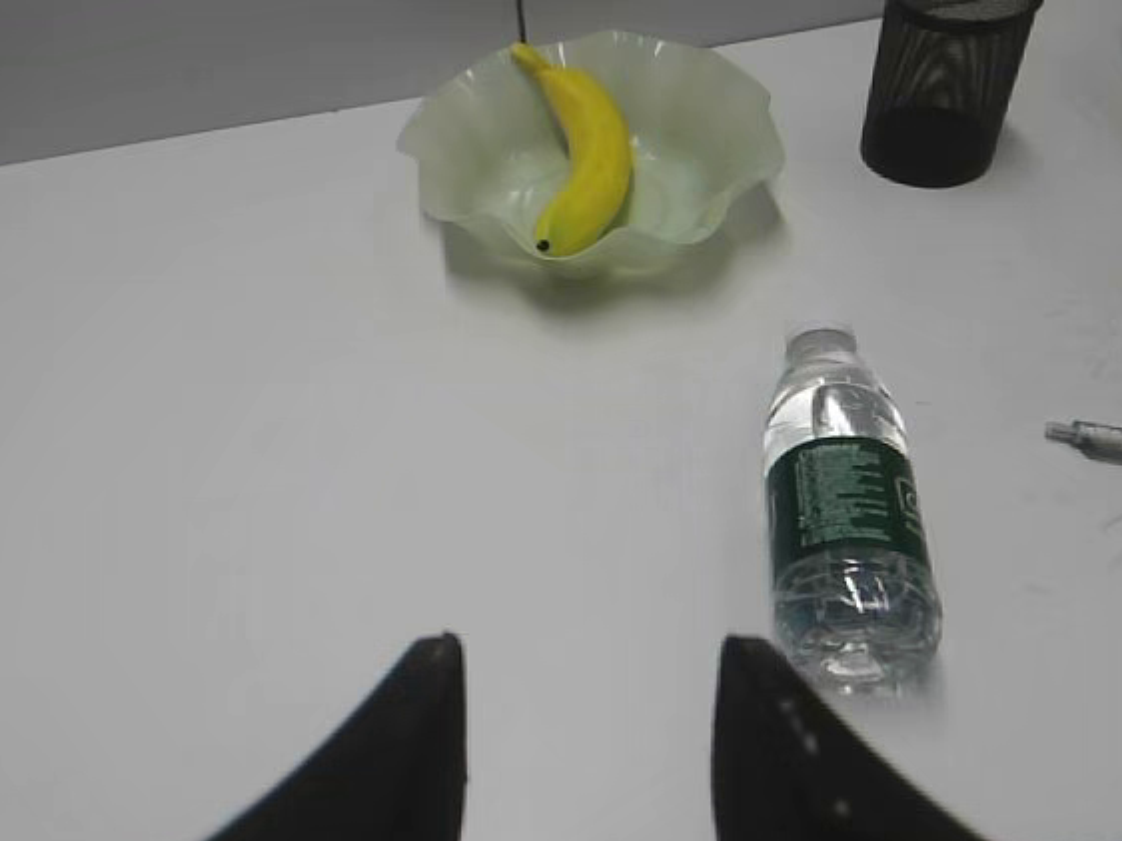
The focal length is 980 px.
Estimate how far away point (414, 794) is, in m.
0.090
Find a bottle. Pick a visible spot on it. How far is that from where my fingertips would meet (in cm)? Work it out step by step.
Where the fingertips would meet: at (588, 733), depth ~ 12.0 cm
Bottle: at (855, 598), depth ~ 34.8 cm
Forward = object depth - fingertip depth = 34.8 - 12.0 = 22.8 cm
Right of the fingertips ~ 10.0 cm
Down from the fingertips ~ 2.0 cm
Distance = sqrt(forward**2 + right**2 + down**2) = sqrt(22.8**2 + 10.0**2 + 2.0**2) = 25.0 cm
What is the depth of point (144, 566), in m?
0.438
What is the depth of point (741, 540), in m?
0.425
